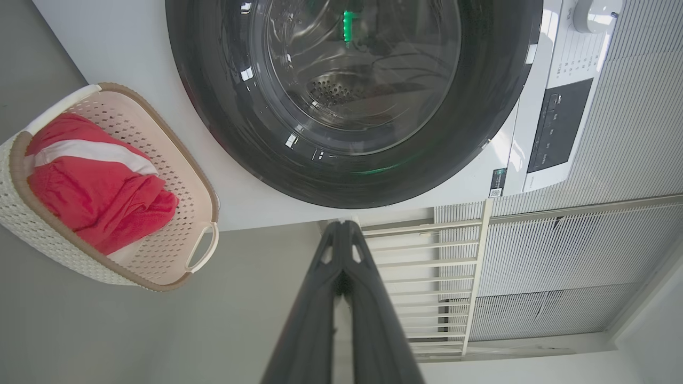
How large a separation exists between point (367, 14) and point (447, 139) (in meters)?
0.22

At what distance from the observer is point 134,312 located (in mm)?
458

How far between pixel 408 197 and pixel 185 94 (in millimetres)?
408

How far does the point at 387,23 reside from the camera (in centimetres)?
37.2

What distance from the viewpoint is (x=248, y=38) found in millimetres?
378

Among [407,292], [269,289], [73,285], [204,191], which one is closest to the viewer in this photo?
[73,285]

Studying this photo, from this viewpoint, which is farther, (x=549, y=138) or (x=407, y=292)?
(x=407, y=292)

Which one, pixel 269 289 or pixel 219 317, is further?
pixel 269 289

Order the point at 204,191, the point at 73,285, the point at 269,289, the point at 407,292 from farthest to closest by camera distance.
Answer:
1. the point at 407,292
2. the point at 269,289
3. the point at 204,191
4. the point at 73,285

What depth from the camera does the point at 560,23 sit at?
1.121 feet

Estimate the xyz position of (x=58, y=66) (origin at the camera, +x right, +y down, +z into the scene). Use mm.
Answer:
(-450, -193, 385)

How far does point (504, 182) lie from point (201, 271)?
70.9 cm

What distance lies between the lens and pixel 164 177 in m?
0.49

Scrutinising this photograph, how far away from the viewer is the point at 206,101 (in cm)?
38.6

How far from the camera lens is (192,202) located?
0.51m

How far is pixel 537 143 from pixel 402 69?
0.897 feet

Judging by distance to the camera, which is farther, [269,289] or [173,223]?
[269,289]

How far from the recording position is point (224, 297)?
0.72 meters

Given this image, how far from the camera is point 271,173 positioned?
44.1 cm

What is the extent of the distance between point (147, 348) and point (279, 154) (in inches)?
17.33

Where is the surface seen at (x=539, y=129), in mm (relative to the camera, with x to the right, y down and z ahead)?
(334, -99, 431)

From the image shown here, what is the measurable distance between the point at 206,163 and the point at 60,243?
0.801 ft

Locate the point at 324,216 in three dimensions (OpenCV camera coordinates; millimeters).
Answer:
(-35, 61, 550)
